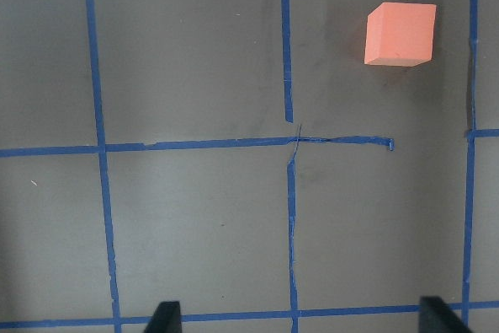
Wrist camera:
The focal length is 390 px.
Where is the orange block left-right relative to the gripper fingers, and how far?
[1] left by 0.13 m
[2] right by 0.13 m
[2]

In the approach direction, what's the distance between the fingertips and the orange block?
[1] 0.54 m
[2] 0.29 m
[3] 0.16 m
[2]

To point directly at the orange block, which way does the arm need to shift in the wrist camera view, upward or downward?
[1] up
[2] down
[1]

